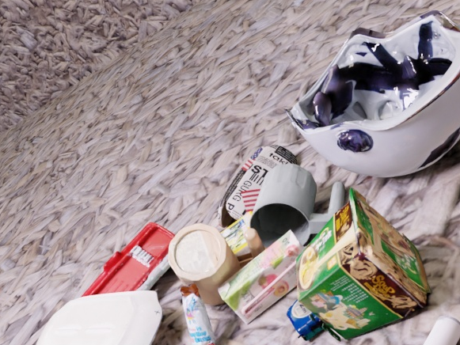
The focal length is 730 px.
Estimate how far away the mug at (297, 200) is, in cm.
100.4
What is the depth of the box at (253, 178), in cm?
117.0
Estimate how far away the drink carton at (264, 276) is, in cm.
92.8
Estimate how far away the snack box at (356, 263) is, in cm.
78.4
